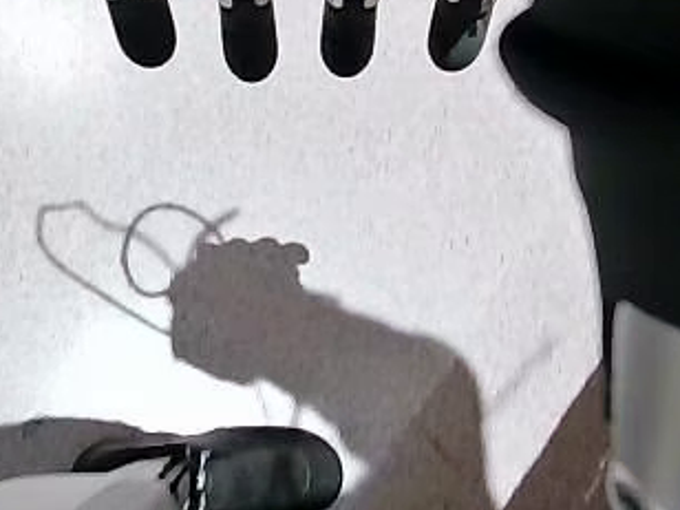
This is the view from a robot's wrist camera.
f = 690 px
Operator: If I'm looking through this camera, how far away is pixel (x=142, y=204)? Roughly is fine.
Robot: about 54 cm
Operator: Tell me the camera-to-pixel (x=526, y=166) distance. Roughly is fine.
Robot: about 59 cm
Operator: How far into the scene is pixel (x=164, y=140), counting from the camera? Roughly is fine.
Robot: about 55 cm
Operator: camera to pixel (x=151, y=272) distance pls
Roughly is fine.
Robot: about 53 cm
